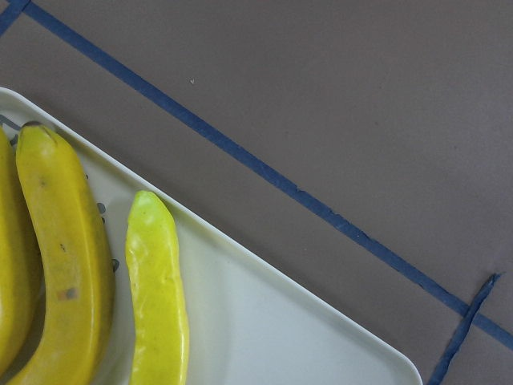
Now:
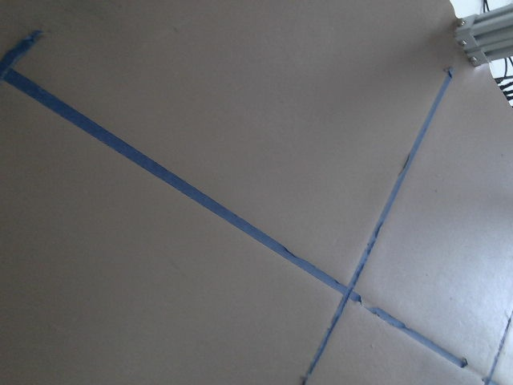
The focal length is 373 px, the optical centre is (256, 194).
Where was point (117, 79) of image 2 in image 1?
out of view
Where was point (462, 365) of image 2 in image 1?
out of view
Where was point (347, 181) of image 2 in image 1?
out of view
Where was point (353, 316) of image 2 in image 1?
out of view
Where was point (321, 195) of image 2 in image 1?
out of view
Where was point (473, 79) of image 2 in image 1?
out of view
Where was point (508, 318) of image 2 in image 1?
out of view
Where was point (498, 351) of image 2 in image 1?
out of view
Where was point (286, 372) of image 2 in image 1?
out of view
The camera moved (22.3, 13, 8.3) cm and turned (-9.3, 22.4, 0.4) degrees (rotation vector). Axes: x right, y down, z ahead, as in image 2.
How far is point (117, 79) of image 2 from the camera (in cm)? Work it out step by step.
In image 1: out of view, so can't triangulate
Depth ~ 29.6 cm
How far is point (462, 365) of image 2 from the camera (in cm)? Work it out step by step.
In image 1: out of view, so can't triangulate
Depth ~ 57.9 cm
